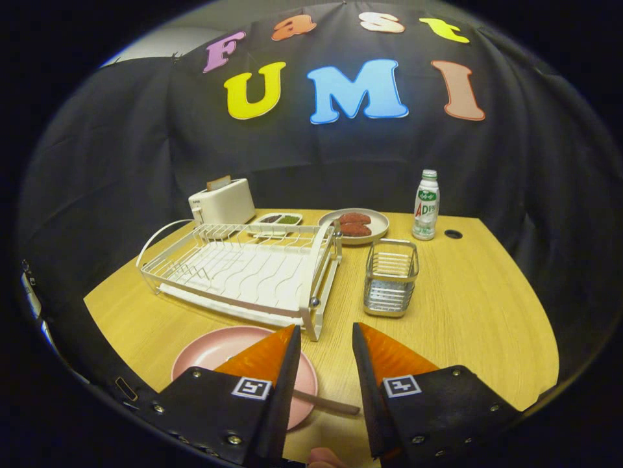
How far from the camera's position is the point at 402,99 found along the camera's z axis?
49.2cm

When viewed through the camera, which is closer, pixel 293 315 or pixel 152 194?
pixel 293 315

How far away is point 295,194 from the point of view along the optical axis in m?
0.808

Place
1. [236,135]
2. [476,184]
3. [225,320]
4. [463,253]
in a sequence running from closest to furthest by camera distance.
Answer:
1. [225,320]
2. [463,253]
3. [476,184]
4. [236,135]

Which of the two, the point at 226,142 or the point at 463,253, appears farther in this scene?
the point at 226,142

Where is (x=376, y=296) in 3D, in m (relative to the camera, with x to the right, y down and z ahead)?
(0.089, 0.100, 0.274)

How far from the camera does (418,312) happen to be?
26.3 cm

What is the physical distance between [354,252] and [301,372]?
1.044 ft

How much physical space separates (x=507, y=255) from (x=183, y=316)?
2.303 ft

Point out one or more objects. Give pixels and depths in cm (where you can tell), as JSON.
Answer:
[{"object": "small divided dish", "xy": [276, 220]}, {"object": "white toaster", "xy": [223, 201], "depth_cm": 61.6}, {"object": "wire basket", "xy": [391, 278]}, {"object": "wooden table", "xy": [477, 325], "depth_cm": 20.5}, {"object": "spoon handle", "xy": [328, 404]}, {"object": "pink plate", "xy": [216, 354], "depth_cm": 22.6}]

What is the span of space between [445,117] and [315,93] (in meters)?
0.450

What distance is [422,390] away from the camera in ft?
0.162

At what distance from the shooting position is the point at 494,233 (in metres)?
0.574

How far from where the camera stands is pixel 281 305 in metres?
0.324

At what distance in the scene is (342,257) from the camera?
1.464ft

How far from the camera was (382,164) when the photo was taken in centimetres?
62.8

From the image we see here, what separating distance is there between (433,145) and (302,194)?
0.508m

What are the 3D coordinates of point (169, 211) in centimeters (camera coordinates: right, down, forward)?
(-76.2, -14.5, 95.1)
